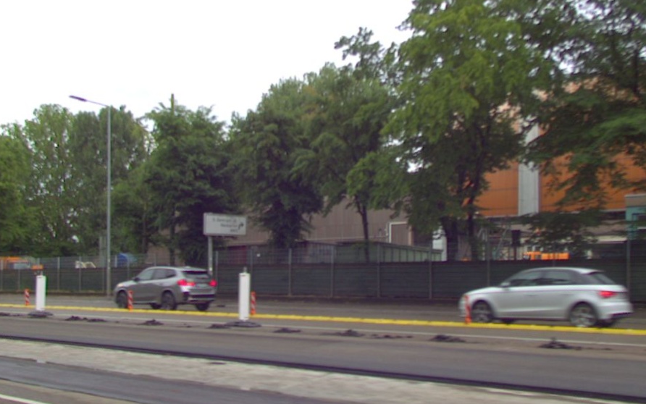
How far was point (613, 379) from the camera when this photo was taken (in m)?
8.04

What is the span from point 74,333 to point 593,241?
18878 mm

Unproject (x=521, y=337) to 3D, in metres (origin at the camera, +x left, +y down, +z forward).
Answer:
(-3.29, 2.20, 12.10)

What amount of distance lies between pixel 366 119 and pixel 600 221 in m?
9.58

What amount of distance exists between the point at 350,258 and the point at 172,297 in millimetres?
11624

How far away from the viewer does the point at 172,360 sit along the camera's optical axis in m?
10.6

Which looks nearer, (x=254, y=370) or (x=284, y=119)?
(x=254, y=370)

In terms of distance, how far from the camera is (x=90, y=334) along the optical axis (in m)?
14.2

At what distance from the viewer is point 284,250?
3512 cm

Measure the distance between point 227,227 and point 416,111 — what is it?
12461mm

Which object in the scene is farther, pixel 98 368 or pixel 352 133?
pixel 352 133

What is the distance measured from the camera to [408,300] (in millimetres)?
29698

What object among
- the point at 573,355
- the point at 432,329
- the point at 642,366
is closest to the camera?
the point at 642,366

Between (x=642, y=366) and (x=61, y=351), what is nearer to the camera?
(x=642, y=366)

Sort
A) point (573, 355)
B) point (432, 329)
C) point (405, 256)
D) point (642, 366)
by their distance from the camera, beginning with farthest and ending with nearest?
point (405, 256) → point (432, 329) → point (573, 355) → point (642, 366)

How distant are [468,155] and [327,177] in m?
5.84

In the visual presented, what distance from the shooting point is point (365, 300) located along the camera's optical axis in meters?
30.8

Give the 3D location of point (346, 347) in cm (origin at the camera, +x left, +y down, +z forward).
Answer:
(-37, 220, 1110)

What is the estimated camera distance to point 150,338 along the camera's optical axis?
1321 centimetres

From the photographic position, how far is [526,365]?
908 centimetres

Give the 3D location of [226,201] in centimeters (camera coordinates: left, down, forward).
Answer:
(506, -1, 3751)

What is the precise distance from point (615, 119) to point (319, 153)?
12.6m

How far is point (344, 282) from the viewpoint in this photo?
32.0 m
